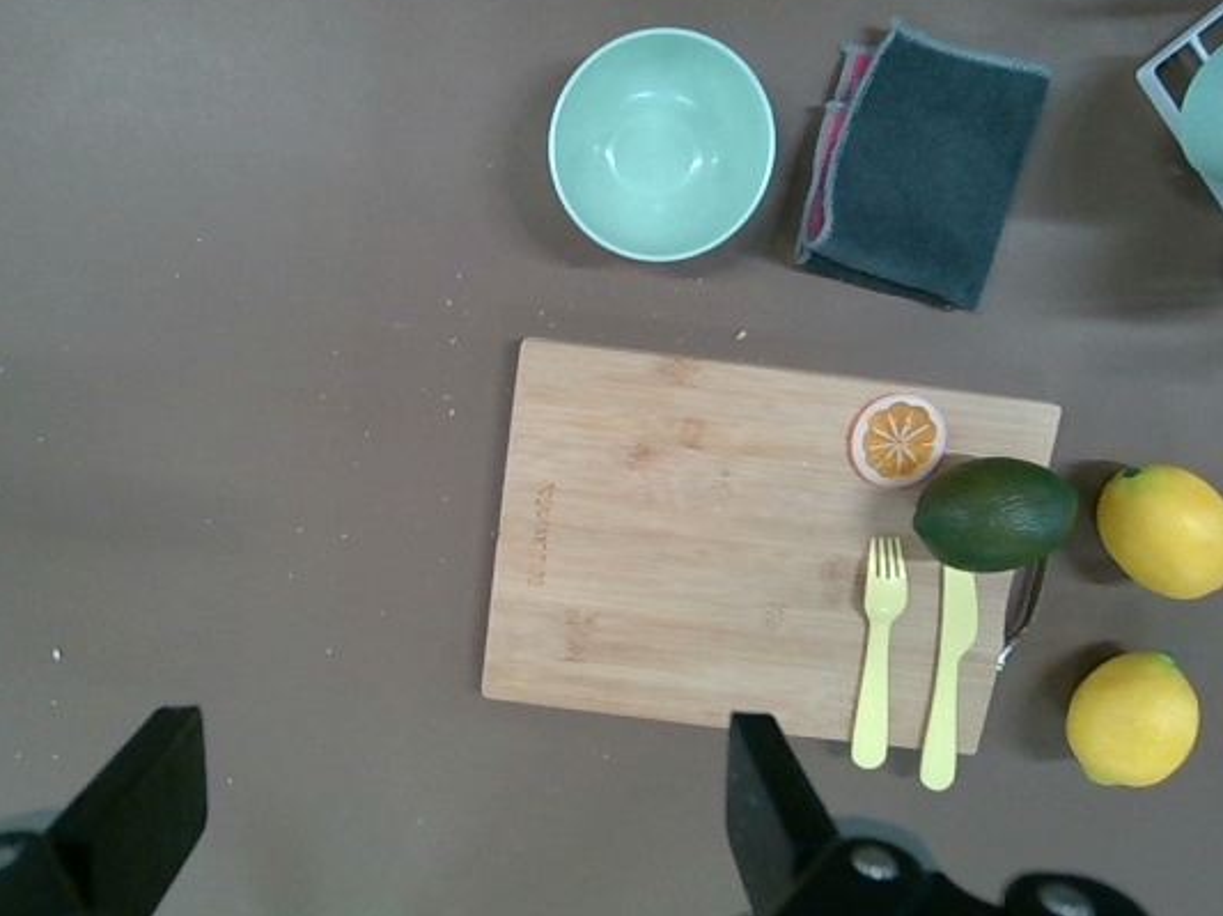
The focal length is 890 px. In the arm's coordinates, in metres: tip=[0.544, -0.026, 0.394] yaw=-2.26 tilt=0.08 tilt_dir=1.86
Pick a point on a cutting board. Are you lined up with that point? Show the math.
Cutting board: at (689, 522)
Spot straight below the gripper: (536, 395)
Gap right in the image ≈ 0.095 m
Gap up in the image ≈ -0.080 m
Image right, in the arm's axes = (cos(yaw), sin(yaw)) = (cos(-2.26), sin(-2.26)) = (-0.636, -0.772)
Image up, in the arm's axes = (-sin(yaw), cos(yaw)) = (0.772, -0.636)
Move = gap right × image right + gap up × image up = 0.095 × (-0.636, -0.772) + (-0.080) × (0.772, -0.636) = (-0.122, -0.022) m
Goal = tip + move = (0.544, -0.026) + (-0.122, -0.022) = (0.422, -0.048) m
Distance to move = √((-0.122)² + (-0.022)²) = 0.124 m
Lined up (within 0.02 m)? 0.124 ≥ 0.02, so no
